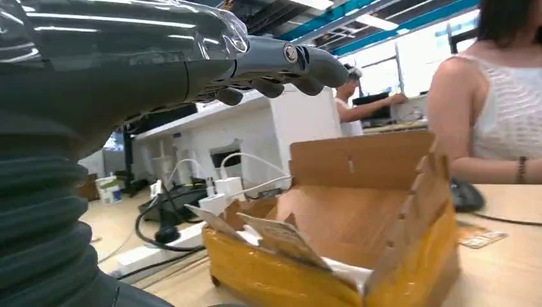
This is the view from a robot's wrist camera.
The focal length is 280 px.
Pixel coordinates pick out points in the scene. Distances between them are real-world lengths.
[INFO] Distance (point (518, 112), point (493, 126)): 50mm.
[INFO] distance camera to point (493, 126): 603mm.
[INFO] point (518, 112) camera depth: 582mm.
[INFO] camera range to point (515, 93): 588mm.
